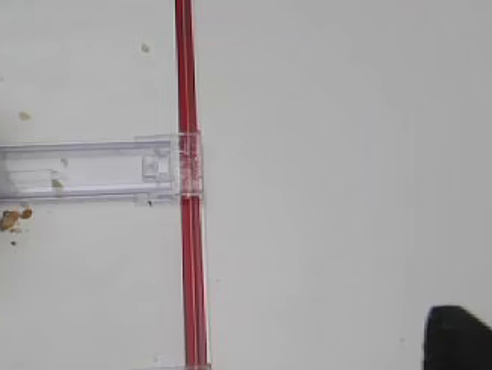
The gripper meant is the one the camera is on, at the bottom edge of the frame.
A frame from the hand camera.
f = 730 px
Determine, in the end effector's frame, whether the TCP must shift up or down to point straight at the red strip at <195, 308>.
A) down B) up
A
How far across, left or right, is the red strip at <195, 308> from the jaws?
Left 0.5 cm.
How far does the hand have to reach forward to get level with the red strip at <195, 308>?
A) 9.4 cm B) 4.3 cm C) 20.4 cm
C
